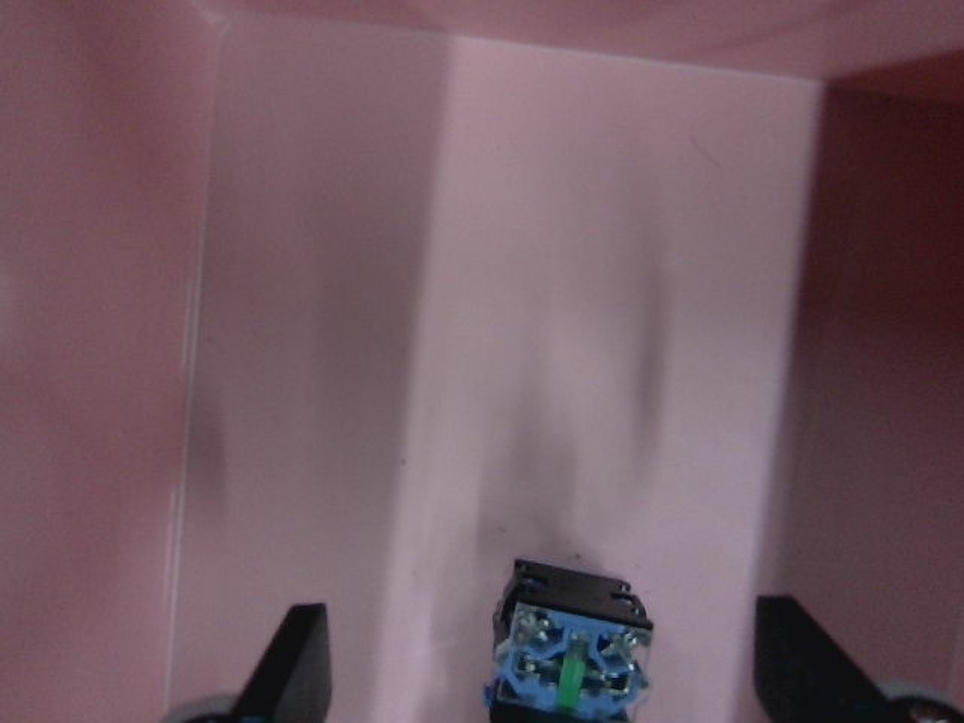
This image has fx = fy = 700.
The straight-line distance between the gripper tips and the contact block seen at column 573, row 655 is 1.4 centimeters.
